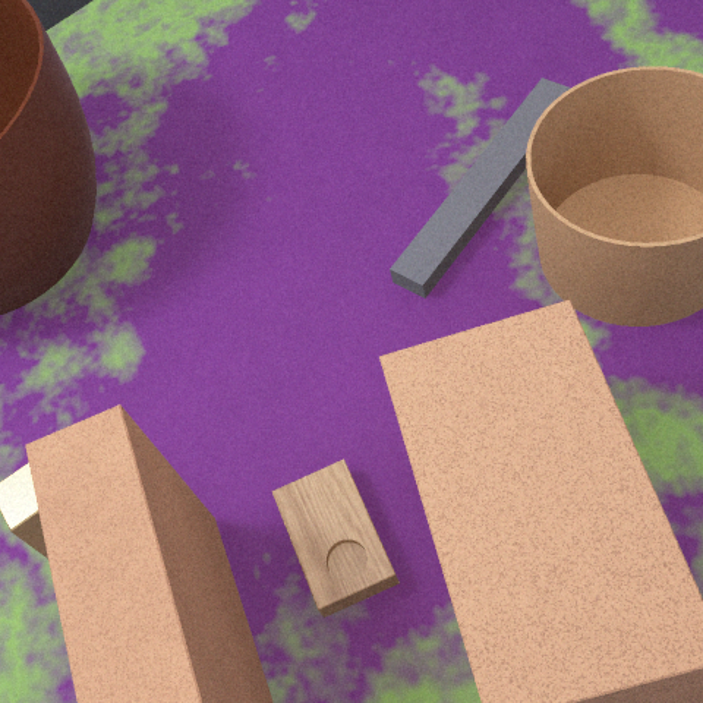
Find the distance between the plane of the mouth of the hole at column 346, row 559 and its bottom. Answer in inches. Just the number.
0.2
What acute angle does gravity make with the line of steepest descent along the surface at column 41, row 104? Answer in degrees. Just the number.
0
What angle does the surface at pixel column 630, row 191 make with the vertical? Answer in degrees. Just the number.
90
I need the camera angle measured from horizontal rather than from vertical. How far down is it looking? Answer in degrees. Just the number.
58
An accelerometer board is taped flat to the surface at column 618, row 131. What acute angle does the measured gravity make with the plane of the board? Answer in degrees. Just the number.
4
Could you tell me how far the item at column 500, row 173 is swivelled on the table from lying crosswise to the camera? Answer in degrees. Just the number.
53
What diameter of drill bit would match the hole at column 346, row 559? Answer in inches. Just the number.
0.9
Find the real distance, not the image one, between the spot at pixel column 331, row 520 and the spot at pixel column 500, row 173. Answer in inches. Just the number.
9.7
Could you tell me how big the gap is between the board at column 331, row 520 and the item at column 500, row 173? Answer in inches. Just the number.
4.7
